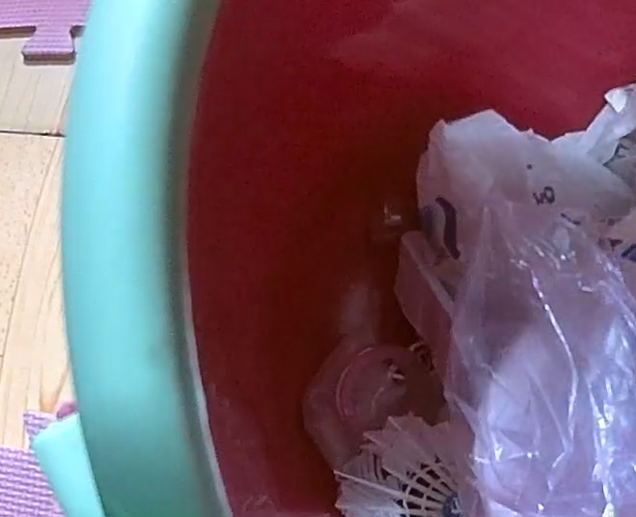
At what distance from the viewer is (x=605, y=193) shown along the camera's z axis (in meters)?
0.194

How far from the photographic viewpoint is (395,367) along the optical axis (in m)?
0.236

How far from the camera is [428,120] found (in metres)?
0.204

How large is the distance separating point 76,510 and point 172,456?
1.8 cm

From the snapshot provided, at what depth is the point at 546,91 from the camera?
0.199 metres

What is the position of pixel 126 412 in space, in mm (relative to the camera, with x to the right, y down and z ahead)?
(-16, 12, 46)

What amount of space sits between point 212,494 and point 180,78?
37 millimetres

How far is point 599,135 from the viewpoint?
0.657 feet

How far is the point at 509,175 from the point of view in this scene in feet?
0.648

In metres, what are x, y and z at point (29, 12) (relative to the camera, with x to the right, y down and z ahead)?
(-0.176, -0.165, 0.319)

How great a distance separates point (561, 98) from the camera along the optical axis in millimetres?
201

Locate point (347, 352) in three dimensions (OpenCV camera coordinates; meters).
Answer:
(0.012, 0.038, 0.235)

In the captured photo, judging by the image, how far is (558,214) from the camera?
187 mm

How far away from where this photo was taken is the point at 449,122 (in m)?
0.206
